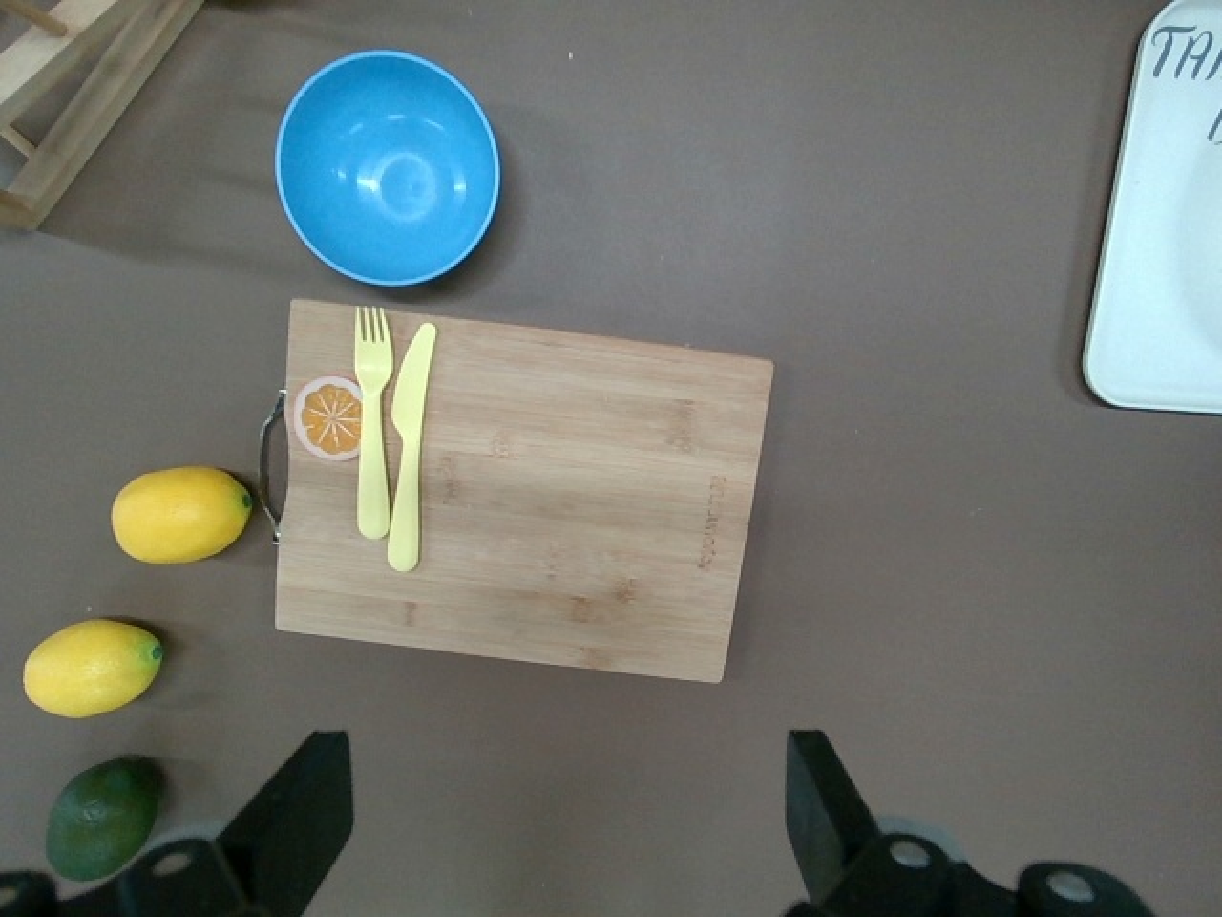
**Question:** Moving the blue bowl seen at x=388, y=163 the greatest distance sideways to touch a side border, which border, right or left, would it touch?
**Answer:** right

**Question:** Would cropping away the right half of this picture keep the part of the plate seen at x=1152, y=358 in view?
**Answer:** no

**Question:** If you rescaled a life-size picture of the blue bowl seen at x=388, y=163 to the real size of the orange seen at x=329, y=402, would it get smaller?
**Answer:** yes

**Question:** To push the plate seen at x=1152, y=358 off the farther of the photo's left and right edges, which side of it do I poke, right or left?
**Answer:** right

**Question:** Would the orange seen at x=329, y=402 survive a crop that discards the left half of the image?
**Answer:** no

